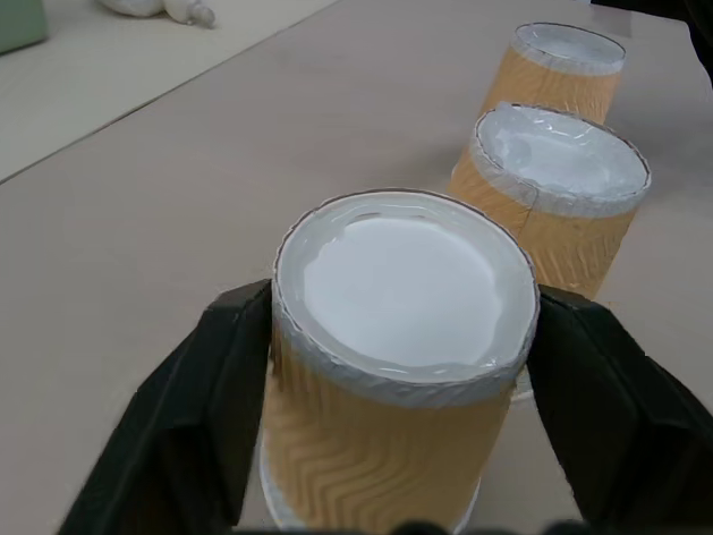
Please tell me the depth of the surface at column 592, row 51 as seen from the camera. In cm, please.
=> 20.2 centimeters
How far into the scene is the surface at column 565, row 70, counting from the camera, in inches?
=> 7.6 inches
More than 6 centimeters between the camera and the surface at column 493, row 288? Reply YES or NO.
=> YES
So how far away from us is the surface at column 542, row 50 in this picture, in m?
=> 0.197 meters
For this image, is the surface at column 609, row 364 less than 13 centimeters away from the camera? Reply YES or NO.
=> YES
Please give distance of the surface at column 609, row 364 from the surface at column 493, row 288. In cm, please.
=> 2.7 centimeters
